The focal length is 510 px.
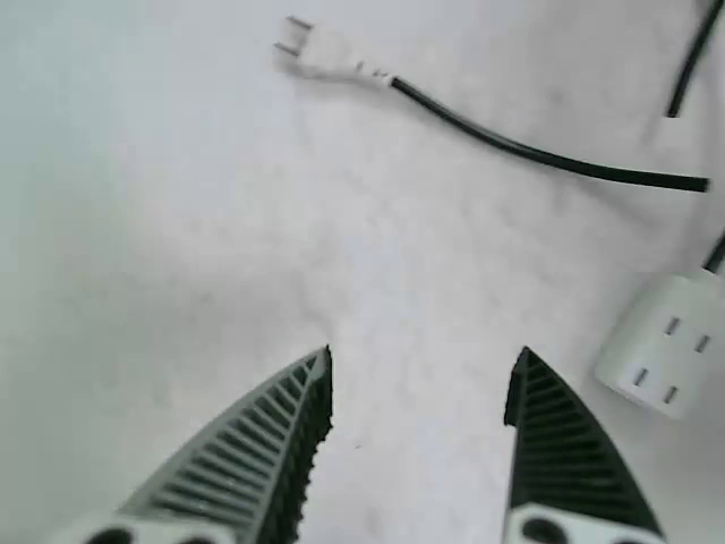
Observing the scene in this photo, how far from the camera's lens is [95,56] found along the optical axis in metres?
0.208

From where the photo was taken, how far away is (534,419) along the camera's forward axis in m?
0.102

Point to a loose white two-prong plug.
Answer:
(308, 53)

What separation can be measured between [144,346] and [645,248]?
0.674 ft

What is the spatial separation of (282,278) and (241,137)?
58 mm

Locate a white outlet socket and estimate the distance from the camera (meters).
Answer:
(668, 346), 0.197 meters

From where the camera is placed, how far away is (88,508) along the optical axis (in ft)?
0.772

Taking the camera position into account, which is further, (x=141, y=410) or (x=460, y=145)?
(x=141, y=410)

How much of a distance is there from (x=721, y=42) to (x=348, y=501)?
225mm

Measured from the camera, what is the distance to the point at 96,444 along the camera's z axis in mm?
232

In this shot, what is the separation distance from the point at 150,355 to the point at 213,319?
0.034 m

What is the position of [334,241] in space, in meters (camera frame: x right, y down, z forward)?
(-0.006, -0.010, 0.206)

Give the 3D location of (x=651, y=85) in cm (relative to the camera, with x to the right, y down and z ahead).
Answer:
(10.9, -6.5, 18.7)

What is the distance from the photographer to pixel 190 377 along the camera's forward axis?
0.724 ft

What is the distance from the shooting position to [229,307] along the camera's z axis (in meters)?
0.215

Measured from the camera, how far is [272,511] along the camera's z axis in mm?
84

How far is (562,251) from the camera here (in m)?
0.197

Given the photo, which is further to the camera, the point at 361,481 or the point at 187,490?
the point at 361,481

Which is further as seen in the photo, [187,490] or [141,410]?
[141,410]
